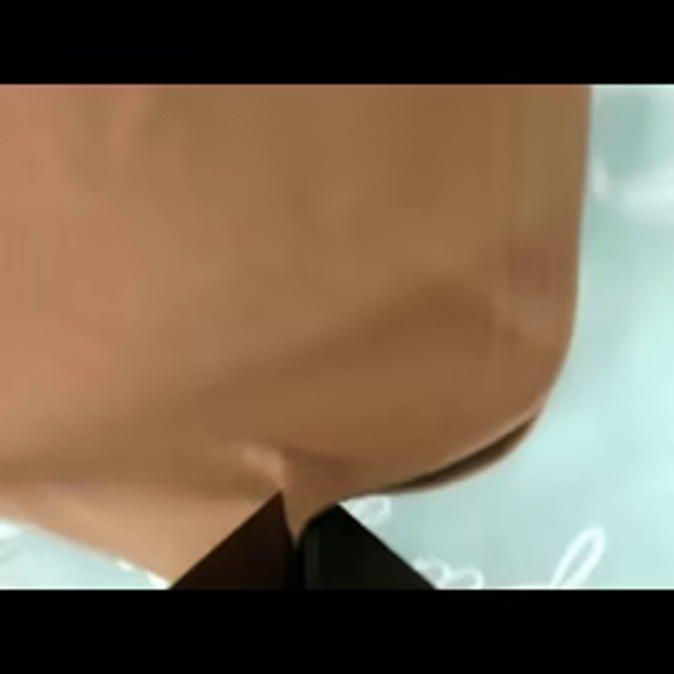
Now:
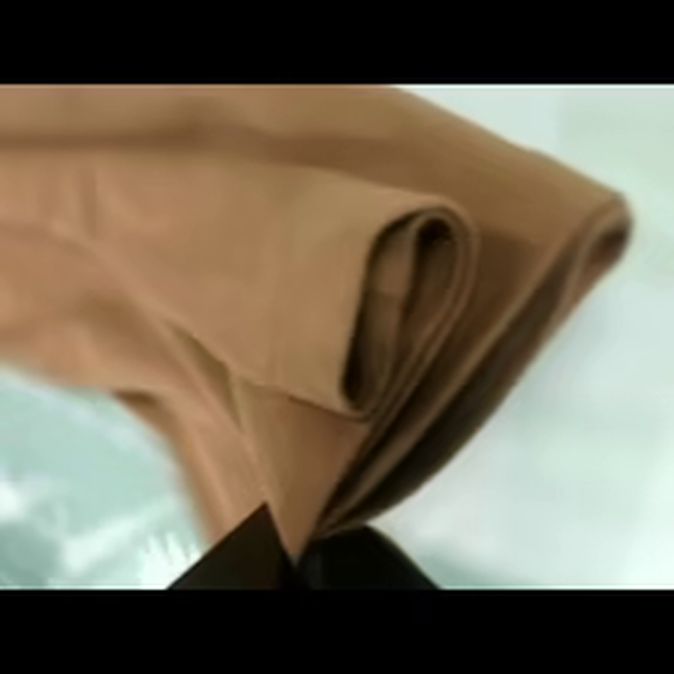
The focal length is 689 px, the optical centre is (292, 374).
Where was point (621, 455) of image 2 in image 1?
out of view
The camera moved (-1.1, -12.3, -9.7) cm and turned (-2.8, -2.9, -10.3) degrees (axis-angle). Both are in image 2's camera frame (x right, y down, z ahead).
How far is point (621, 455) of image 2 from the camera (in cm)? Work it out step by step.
In image 1: out of view, so can't triangulate
Depth by eye ≈ 20.3 cm
